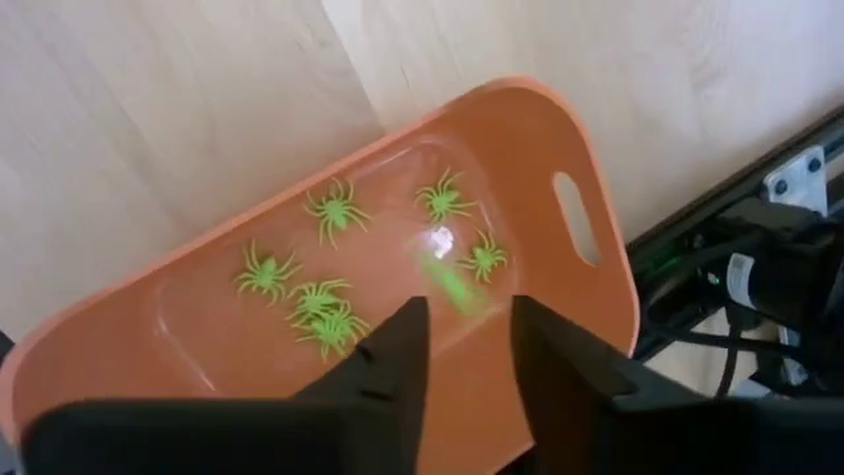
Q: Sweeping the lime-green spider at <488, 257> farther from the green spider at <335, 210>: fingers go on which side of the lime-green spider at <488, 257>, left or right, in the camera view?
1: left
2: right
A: 1
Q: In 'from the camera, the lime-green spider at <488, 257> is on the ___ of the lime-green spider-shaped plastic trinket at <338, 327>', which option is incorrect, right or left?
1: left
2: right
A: 1
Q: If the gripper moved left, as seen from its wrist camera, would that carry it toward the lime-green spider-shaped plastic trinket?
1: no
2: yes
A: 2
